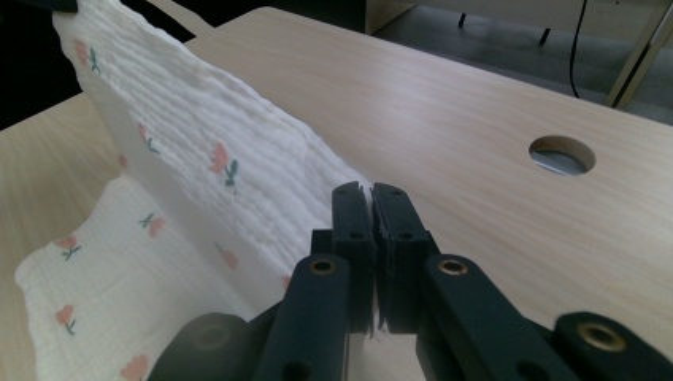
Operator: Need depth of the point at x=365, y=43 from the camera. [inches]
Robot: I'd say 18.3 inches.
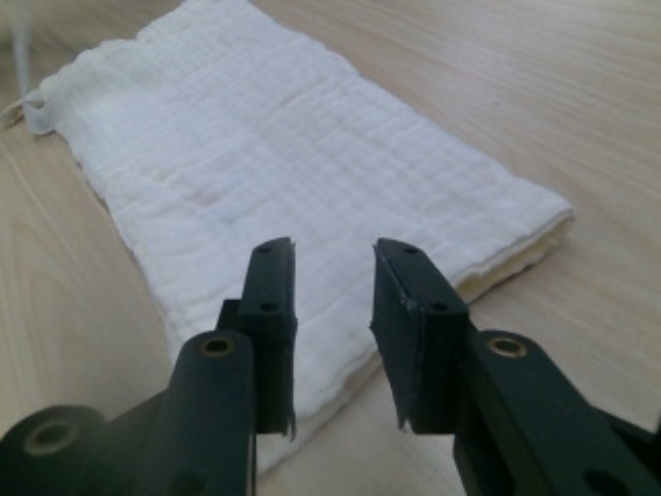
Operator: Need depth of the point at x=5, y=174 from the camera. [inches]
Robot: I'd say 9.4 inches.
